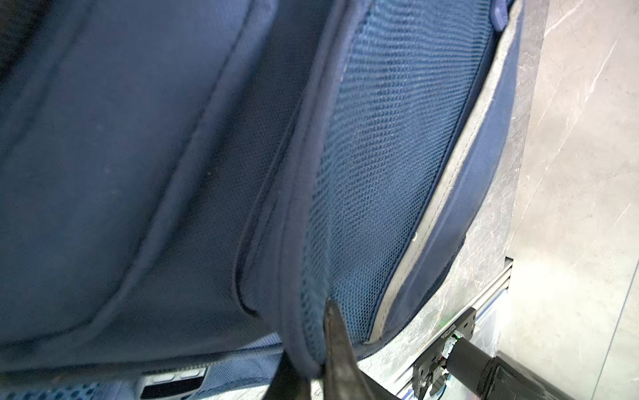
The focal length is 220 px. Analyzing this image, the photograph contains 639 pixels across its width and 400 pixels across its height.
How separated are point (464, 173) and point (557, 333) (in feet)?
2.422

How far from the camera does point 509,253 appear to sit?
58.0cm

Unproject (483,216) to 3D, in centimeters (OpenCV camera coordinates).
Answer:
(30.6, 4.3, 41.5)

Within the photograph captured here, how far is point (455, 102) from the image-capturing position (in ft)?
0.370

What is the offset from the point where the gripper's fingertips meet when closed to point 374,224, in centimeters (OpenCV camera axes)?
(2.7, -3.7, 1.2)

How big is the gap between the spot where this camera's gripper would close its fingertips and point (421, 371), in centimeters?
39.9

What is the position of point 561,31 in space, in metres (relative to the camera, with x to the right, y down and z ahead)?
(0.475, -0.291, 0.436)

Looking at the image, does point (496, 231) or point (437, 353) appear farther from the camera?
point (496, 231)

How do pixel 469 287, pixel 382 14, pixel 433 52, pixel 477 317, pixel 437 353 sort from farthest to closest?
1. pixel 477 317
2. pixel 469 287
3. pixel 437 353
4. pixel 433 52
5. pixel 382 14

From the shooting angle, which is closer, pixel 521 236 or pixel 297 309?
pixel 297 309

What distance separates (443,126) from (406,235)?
5.7 cm

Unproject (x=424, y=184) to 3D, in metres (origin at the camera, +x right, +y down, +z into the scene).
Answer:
(0.057, -0.004, 0.120)

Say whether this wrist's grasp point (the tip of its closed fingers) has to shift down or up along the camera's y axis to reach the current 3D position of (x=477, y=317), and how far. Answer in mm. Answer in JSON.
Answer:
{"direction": "down", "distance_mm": 212}

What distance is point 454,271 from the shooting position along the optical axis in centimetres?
38.4

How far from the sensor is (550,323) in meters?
0.556

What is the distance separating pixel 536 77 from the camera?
0.435 meters

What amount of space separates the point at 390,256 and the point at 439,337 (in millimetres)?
388

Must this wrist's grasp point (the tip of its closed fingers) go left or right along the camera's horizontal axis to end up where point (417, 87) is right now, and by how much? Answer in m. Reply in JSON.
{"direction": "right", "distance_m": 0.040}

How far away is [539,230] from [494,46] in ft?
2.025

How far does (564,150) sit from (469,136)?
0.559m

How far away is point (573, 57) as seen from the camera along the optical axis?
0.433m

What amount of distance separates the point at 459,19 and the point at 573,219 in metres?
0.639

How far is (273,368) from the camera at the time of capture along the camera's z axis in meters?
0.171

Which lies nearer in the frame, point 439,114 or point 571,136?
point 439,114

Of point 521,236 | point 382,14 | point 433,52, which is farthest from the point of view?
point 521,236

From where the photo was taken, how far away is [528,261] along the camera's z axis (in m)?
0.558

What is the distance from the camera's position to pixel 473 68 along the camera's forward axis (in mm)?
111
